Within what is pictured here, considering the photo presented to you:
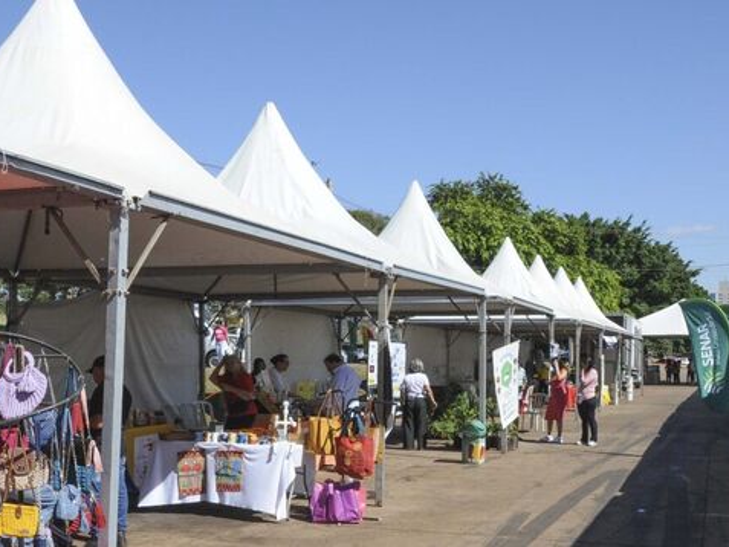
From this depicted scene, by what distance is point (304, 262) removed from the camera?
11.8 m

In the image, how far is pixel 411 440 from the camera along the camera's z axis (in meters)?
17.5

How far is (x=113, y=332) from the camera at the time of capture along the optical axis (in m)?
6.44

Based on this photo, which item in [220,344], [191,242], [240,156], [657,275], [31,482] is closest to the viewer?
[31,482]

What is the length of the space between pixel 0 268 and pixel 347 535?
5777 millimetres

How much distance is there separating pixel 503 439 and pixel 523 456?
1.53 ft

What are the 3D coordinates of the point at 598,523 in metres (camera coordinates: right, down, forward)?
(2.28, 2.44, 10.19)

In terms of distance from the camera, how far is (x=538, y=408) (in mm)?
23386

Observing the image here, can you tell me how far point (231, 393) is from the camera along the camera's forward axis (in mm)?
12443

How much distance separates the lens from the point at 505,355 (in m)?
15.8

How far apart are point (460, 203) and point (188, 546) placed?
36.5 m

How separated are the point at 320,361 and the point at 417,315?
2479 mm

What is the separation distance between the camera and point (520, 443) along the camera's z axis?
1893cm

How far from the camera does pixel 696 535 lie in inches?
379

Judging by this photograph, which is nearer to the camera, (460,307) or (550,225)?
(460,307)

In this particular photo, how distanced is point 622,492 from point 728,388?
5.67ft

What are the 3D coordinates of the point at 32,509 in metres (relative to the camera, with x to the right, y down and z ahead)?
(-2.19, 1.56, 6.61)

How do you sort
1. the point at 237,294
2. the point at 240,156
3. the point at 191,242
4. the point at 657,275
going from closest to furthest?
the point at 191,242, the point at 240,156, the point at 237,294, the point at 657,275

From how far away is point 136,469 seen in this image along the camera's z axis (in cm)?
1025

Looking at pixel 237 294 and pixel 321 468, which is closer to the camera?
pixel 321 468

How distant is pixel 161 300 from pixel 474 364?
2103cm

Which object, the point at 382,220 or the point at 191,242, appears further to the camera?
the point at 382,220

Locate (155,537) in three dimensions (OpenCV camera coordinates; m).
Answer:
(-1.83, 2.31, 8.85)
